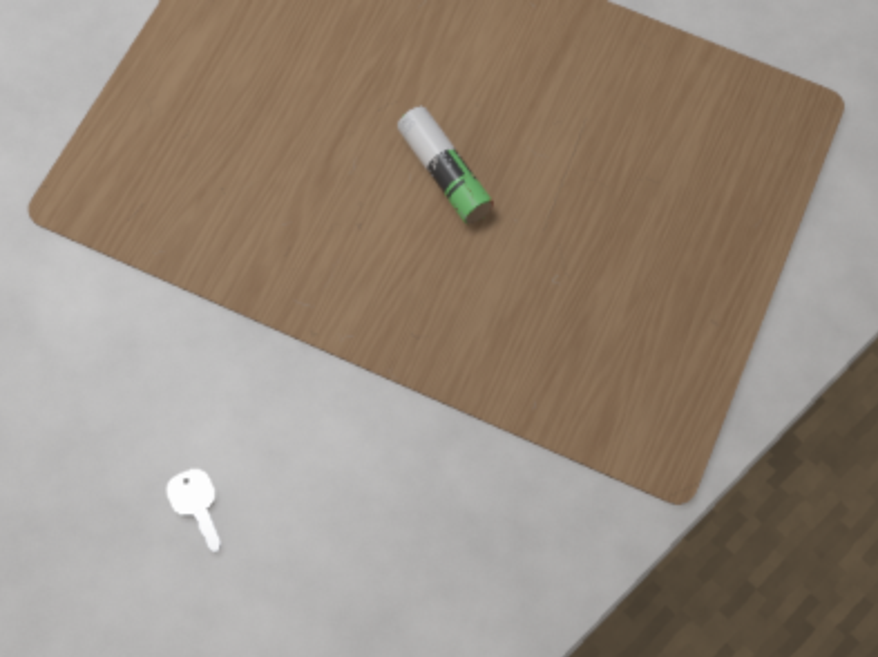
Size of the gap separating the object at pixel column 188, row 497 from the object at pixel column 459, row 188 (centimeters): 18.2
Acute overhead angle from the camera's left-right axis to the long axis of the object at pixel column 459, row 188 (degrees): 57
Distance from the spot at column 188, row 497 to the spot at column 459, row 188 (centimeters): 20.4
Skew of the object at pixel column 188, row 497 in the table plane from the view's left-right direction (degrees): 64
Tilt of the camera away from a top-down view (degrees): 23
